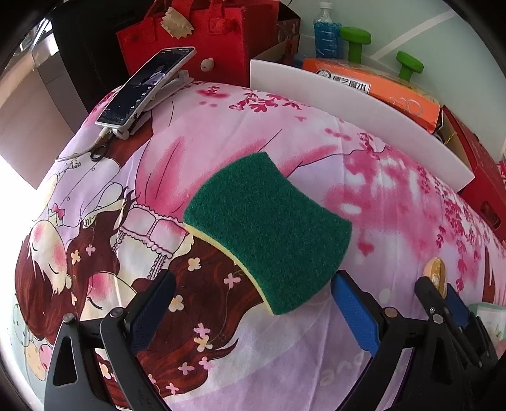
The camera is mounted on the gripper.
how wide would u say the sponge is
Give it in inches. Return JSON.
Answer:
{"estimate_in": 2.4}
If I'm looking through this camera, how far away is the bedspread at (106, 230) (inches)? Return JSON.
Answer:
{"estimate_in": 5.3}
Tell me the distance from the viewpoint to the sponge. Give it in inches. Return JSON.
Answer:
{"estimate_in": 4.3}
